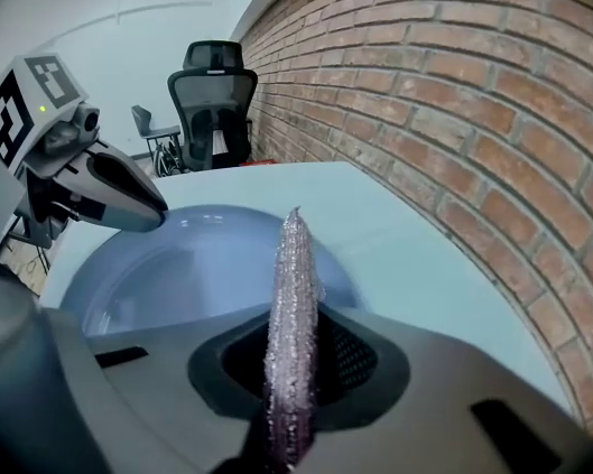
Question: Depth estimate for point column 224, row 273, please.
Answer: 15.2 centimetres.

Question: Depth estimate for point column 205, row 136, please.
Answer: 90.5 centimetres.

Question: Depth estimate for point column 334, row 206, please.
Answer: 26.0 centimetres.

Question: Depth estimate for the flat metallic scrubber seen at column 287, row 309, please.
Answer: 7.4 centimetres.

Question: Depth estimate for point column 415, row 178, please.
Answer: 27.6 centimetres.

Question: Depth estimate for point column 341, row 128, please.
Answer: 40.6 centimetres.

